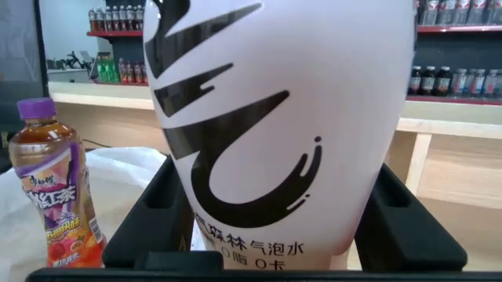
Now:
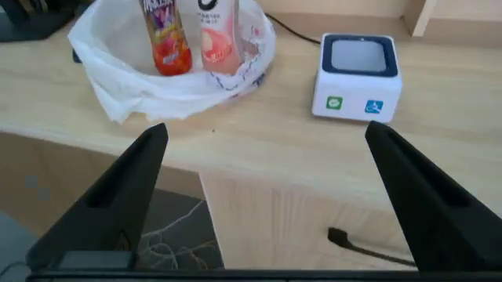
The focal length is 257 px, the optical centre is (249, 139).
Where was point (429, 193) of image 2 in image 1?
on the gripper
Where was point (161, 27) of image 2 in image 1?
[53, 226]
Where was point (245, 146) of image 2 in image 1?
out of view
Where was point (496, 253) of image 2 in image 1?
on the gripper
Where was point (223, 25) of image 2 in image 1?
hidden
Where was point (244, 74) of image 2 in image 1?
out of view
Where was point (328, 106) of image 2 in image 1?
out of view
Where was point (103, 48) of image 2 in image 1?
out of view
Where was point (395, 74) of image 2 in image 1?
out of view
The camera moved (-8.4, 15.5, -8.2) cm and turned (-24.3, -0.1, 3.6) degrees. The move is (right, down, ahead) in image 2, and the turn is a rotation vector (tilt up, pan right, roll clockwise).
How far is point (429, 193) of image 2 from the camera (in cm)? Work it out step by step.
In image 1: it moves with the camera, so can't triangulate
Depth by eye ≈ 8.0 cm
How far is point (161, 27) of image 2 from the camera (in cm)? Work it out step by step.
In image 1: (53, 226)
Lens distortion: small
Without the rotation = (53, 226) rotated by (24.3, 0.1, -3.6) degrees = (67, 125)
Shift in y = 125 - 27 = 98 px
Pixels from centre = 125 - 139 = -14 px
Depth = (focal length * move down - pixels from centre * move ahead) / shift = (257 * 15.5 - (-14) * (-8.2)) / 98 = (3983.5 - 114.8) / 98 = 3868.7 / 98 = 39.5 cm
